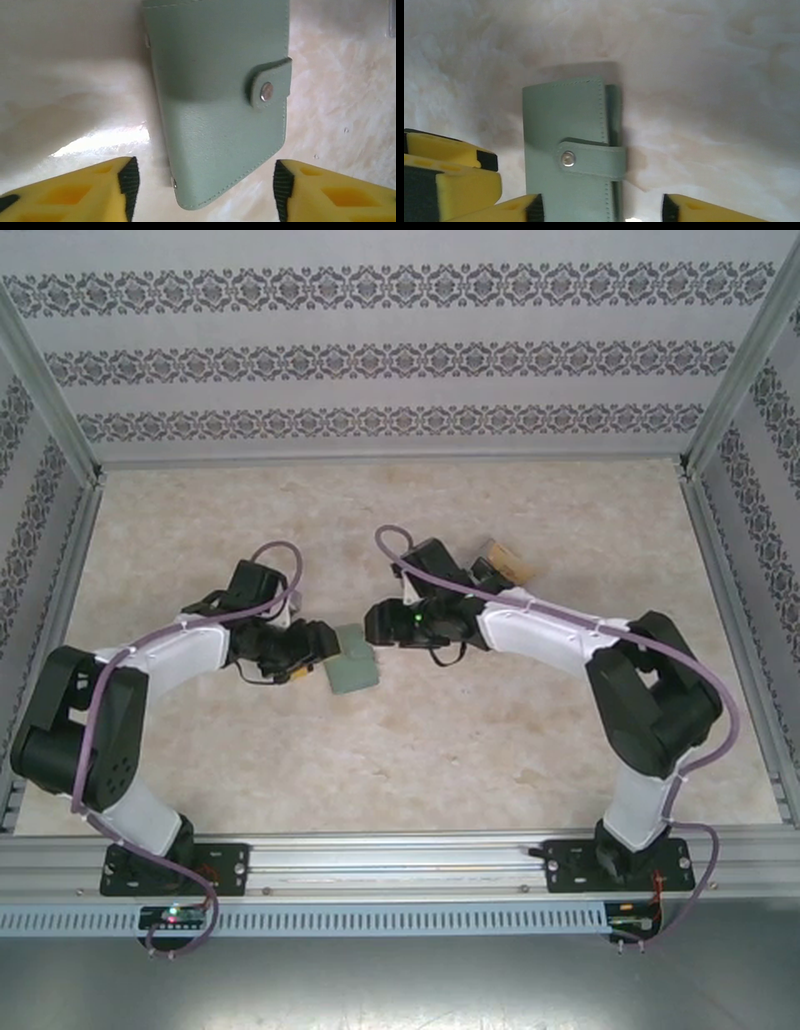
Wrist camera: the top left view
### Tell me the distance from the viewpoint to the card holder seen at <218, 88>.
about 4 inches

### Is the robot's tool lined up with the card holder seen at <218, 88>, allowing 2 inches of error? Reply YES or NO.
YES

